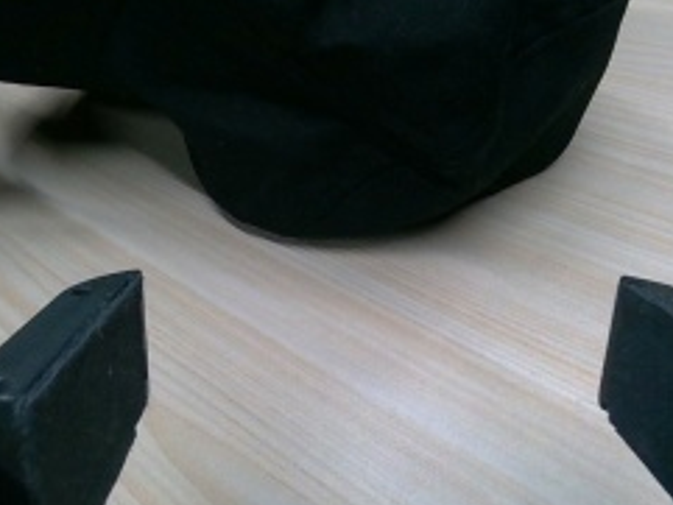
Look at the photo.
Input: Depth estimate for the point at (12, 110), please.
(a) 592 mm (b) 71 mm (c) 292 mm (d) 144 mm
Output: (c) 292 mm
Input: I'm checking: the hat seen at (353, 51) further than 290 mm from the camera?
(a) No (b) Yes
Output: (a) No
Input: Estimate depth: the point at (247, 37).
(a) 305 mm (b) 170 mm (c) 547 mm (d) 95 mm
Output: (b) 170 mm
